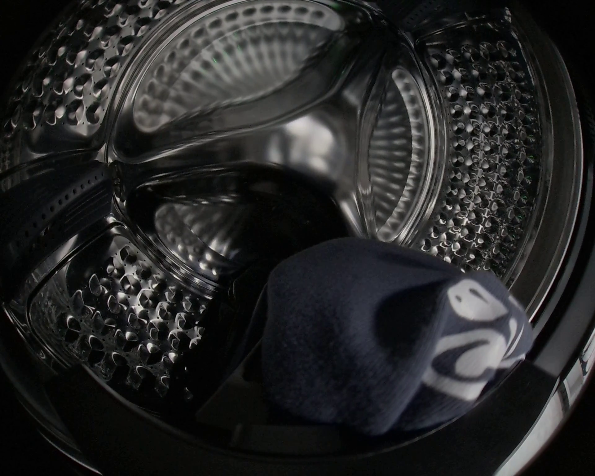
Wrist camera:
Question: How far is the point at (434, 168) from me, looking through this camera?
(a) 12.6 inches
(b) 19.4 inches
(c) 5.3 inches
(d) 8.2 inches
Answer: (d) 8.2 inches

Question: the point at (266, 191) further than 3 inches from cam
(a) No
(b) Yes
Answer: (b) Yes

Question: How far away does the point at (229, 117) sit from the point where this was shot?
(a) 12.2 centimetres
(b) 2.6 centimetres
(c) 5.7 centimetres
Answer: (a) 12.2 centimetres

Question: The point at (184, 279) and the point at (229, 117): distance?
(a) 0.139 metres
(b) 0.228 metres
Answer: (b) 0.228 metres

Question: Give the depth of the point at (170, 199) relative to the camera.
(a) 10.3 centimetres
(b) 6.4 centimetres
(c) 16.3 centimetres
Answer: (c) 16.3 centimetres

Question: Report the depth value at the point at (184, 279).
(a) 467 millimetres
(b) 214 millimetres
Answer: (b) 214 millimetres

